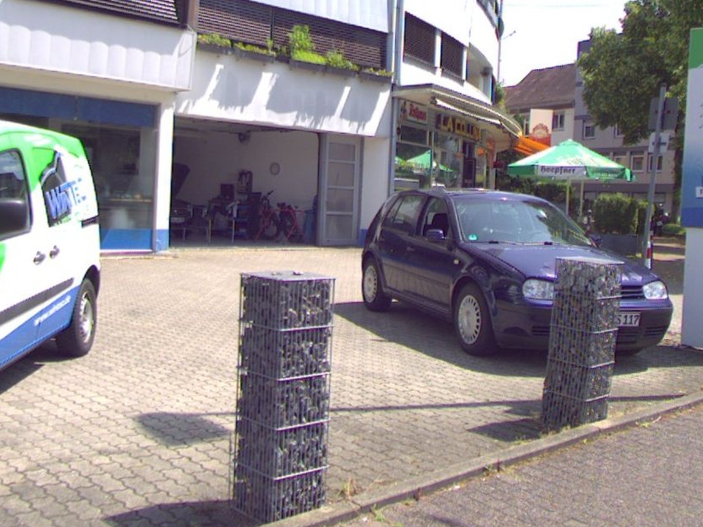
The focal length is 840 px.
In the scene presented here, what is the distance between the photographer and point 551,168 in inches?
858

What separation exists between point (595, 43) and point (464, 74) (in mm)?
19026

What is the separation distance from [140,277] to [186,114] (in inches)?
226

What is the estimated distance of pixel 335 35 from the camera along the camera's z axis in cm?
1892

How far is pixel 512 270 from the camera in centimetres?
711

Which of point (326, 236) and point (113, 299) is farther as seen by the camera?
point (326, 236)

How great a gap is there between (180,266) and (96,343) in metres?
6.69

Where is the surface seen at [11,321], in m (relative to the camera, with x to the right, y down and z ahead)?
(-2.09, 0.34, 5.08)

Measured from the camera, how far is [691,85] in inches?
328

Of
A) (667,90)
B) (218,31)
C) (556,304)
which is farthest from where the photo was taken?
(218,31)

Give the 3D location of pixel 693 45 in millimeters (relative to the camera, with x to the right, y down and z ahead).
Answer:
(3303, -2042, 8219)

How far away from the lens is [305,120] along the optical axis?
18444 mm

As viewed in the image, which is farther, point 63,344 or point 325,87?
point 325,87

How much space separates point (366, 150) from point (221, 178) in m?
4.68

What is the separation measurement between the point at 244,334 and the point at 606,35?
3741 cm

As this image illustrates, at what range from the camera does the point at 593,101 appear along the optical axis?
1671 inches

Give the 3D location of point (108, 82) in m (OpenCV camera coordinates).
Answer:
(-4.45, -3.18, 14.99)

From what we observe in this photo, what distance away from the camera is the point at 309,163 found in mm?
21564

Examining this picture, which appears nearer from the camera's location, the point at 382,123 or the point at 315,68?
the point at 315,68

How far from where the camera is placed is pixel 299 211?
21.8 metres

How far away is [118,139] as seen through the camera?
25.2m

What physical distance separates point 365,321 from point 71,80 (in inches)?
333

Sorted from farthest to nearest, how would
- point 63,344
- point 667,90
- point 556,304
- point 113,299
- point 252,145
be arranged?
1. point 252,145
2. point 113,299
3. point 667,90
4. point 63,344
5. point 556,304
